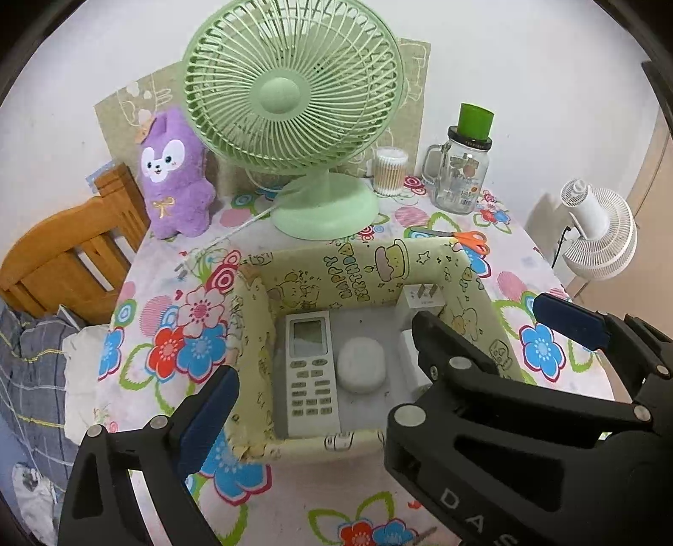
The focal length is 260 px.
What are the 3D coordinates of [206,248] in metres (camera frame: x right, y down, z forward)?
(-0.199, -0.041, 0.366)

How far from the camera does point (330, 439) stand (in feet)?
0.393

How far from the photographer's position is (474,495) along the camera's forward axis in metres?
0.031

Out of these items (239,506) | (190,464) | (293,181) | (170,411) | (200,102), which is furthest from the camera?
(293,181)

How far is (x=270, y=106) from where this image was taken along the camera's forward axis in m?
0.187

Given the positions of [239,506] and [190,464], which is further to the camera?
[239,506]

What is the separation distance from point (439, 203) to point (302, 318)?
31.1 centimetres

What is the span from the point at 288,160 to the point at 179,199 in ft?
0.701

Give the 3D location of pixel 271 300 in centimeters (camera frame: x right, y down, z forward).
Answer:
(-6.4, 2.6, 24.7)

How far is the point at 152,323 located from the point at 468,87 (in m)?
0.656

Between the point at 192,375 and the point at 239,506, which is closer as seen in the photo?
the point at 239,506

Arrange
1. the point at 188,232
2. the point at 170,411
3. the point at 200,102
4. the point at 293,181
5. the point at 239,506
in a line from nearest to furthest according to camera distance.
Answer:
1. the point at 239,506
2. the point at 200,102
3. the point at 170,411
4. the point at 188,232
5. the point at 293,181

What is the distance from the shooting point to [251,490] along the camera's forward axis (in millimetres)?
164

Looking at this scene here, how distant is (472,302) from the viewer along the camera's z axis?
0.194 metres

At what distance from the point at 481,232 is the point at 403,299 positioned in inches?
9.56

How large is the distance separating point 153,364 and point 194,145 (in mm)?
313

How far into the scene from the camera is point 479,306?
7.26 inches

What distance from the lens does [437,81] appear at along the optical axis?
354 mm

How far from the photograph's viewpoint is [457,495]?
0.034m

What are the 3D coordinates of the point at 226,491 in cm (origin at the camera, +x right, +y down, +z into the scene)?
(-10.4, 19.7, 16.0)

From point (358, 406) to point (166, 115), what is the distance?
19.45 inches

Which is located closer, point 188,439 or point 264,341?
point 188,439

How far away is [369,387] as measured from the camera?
21.3 centimetres
